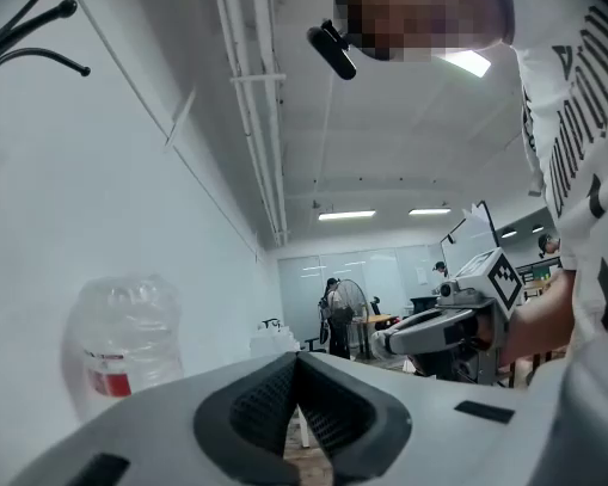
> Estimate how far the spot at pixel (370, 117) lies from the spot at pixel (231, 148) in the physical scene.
~2.01 m
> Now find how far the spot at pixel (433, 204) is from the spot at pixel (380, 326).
~3.63 m
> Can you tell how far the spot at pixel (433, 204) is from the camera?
~4.47 m
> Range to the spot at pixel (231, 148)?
~2.00 m
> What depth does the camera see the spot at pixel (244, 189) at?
~2.52 m
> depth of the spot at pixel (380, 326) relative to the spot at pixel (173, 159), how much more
~2.52 m
